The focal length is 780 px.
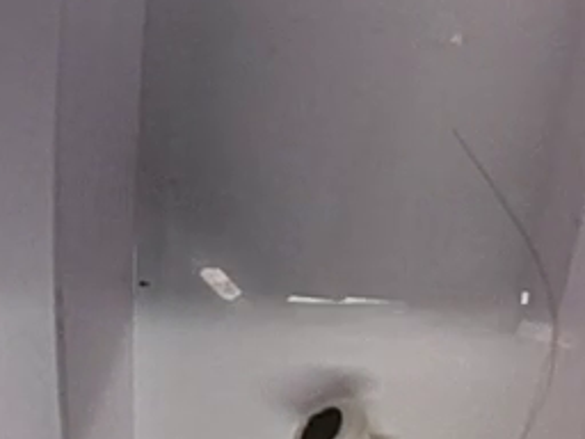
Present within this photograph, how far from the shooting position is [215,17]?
12.5 centimetres

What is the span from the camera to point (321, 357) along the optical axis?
0.469ft

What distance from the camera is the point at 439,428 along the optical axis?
0.145 metres

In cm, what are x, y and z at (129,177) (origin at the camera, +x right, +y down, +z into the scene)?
(-2.9, -0.7, 13.5)

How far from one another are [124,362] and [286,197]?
4.7 centimetres

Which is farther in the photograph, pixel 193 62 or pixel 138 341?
pixel 138 341

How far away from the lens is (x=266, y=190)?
0.133 meters

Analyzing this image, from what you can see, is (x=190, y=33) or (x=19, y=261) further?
(x=19, y=261)

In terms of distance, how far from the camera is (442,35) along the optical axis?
120 mm

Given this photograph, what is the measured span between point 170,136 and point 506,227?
0.195 ft

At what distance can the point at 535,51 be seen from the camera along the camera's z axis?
118mm

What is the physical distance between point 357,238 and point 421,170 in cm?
1.6

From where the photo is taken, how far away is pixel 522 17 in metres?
0.117

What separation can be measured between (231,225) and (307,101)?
0.026 meters

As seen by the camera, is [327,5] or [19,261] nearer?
[327,5]

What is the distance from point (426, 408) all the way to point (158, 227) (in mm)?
60

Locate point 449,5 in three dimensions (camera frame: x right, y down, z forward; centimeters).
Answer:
(2.5, -3.4, 11.8)

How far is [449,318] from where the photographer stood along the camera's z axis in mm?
136

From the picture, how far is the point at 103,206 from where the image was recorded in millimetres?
134

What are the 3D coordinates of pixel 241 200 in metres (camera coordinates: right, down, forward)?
(-0.009, -0.003, 0.135)

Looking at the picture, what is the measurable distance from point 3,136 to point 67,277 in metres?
0.030
